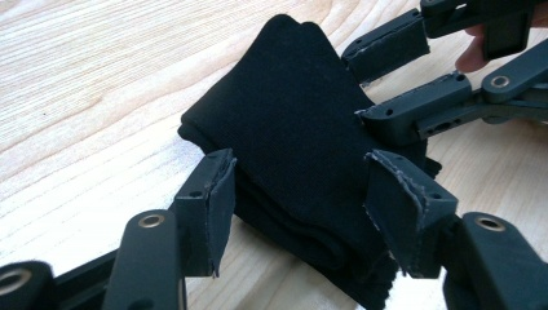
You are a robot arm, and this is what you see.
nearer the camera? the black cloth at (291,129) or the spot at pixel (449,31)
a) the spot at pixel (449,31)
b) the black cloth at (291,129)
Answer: b
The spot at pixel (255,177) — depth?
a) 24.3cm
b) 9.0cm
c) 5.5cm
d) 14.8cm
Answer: b
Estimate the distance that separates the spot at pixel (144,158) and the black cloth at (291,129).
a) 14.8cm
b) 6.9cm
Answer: b
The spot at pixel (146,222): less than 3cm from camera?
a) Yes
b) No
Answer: b
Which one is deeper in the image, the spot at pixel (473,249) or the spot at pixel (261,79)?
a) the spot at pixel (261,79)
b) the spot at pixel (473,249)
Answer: a
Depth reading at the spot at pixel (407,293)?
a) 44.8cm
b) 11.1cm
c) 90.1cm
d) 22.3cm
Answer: b
